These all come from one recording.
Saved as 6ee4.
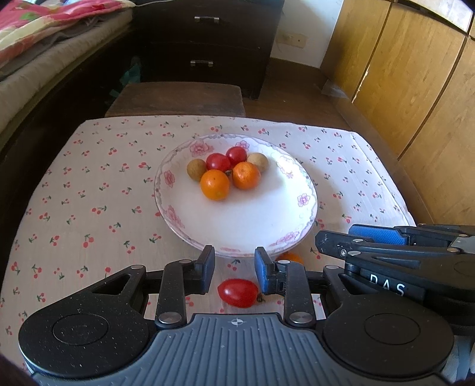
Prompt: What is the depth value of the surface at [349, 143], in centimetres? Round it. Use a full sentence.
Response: The depth of the surface at [349, 143] is 40 cm.

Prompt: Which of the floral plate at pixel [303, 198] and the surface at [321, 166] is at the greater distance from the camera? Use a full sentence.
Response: Of the two, the floral plate at pixel [303, 198] and the surface at [321, 166], the farther is the surface at [321, 166].

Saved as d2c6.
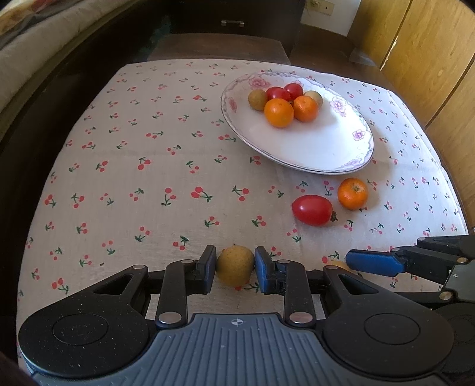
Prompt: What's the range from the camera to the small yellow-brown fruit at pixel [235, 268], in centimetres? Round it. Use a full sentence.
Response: Along the camera's viewing axis, the small yellow-brown fruit at pixel [235, 268] is 14 cm out.

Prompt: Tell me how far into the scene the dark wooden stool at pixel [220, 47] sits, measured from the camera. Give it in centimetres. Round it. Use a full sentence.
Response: Relative to the camera, the dark wooden stool at pixel [220, 47] sits at a depth of 37 cm.

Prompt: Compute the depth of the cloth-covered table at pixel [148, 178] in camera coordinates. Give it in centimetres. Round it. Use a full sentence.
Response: The camera is separated from the cloth-covered table at pixel [148, 178] by 20 cm.

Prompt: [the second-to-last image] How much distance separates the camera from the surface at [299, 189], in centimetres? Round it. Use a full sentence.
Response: The camera sees the surface at [299, 189] at a depth of 27 cm.

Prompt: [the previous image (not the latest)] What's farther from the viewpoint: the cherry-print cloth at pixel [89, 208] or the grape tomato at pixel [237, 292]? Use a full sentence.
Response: Comparing the grape tomato at pixel [237, 292] and the cherry-print cloth at pixel [89, 208], the more distant object is the cherry-print cloth.

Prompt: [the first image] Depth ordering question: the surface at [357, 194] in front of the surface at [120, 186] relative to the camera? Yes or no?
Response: no

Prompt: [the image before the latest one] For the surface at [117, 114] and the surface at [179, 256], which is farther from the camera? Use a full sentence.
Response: Of the surface at [117, 114] and the surface at [179, 256], the camera is farther from the surface at [117, 114].

